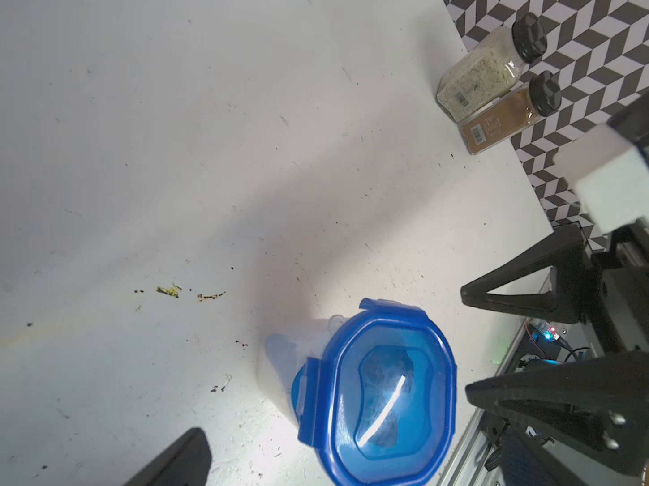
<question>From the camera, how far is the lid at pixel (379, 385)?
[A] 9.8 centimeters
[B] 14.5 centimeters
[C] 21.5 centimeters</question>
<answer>[B]</answer>
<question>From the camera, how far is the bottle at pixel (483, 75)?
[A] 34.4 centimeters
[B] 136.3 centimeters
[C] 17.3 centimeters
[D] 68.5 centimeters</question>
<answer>[A]</answer>
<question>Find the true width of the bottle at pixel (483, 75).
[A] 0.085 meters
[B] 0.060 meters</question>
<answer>[B]</answer>
